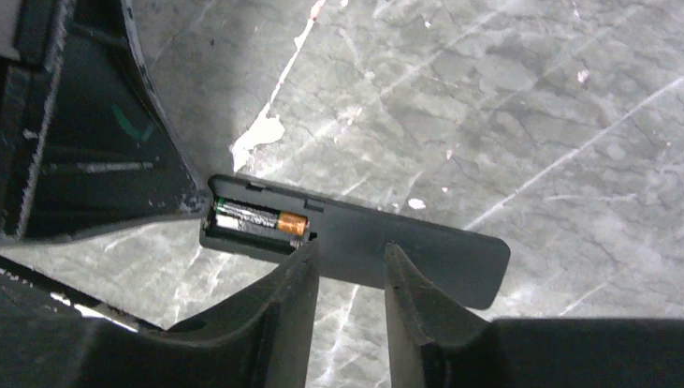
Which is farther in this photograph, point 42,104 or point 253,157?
point 253,157

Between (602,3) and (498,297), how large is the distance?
0.487 feet

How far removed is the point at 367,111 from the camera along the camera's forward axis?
0.611ft

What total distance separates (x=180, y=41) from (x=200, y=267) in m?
0.11

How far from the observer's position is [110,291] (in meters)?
0.22

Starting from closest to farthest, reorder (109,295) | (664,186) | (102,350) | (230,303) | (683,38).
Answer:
(102,350), (230,303), (683,38), (664,186), (109,295)

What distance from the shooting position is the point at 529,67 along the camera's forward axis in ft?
0.58

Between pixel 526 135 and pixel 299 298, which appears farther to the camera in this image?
pixel 526 135

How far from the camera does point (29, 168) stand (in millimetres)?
109

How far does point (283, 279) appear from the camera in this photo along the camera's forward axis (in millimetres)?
105

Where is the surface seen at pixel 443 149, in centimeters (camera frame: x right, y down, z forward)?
(4.8, -2.1, 19.0)

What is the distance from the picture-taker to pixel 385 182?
0.646 ft

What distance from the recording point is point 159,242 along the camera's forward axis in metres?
0.21

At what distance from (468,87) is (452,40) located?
22 mm

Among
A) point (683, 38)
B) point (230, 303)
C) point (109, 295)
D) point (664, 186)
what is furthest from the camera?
point (109, 295)

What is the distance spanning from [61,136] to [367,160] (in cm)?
11.8

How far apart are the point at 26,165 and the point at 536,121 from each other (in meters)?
0.19

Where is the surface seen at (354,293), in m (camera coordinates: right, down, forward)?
(0.007, 0.053, 0.217)

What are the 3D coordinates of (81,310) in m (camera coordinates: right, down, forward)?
(-0.141, 0.063, 0.227)

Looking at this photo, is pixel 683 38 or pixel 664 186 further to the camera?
pixel 664 186

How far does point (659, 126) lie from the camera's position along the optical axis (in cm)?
18.2

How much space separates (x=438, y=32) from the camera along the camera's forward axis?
17.4cm

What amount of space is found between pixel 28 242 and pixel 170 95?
0.300 ft
